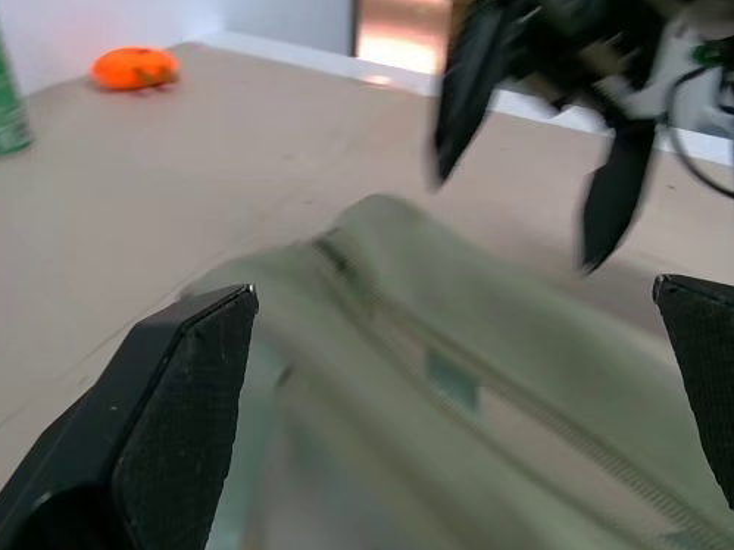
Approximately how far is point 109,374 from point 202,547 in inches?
1.05

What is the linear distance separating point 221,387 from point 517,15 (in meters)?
0.184

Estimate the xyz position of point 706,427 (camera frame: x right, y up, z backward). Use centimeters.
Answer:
(5.1, -2.3, -8.2)

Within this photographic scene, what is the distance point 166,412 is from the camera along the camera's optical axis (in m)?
0.070

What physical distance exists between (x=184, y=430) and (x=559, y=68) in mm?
216

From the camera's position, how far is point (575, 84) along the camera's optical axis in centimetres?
23.8

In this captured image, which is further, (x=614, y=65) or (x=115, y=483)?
(x=614, y=65)

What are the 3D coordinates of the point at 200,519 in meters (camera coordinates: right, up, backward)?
(-0.021, -0.032, -0.076)

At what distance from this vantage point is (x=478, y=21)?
203mm

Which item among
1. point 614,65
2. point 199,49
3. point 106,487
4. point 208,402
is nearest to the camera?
point 106,487

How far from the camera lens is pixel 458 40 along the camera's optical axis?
0.678ft

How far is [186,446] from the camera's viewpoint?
73mm

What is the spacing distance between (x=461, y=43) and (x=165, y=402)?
17.6 centimetres

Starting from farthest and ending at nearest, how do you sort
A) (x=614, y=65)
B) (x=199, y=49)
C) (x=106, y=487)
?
(x=199, y=49) > (x=614, y=65) > (x=106, y=487)

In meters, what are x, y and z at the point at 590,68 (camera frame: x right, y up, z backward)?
(0.093, 0.086, -0.232)

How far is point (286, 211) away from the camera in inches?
19.15

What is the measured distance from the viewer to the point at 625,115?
9.87 inches

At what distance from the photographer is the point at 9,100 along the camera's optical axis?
21.93 inches

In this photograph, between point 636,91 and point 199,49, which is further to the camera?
point 199,49

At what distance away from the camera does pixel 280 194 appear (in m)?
0.515

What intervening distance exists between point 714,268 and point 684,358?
15.35 inches

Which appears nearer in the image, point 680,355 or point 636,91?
point 680,355

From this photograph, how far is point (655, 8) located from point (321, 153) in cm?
40.4
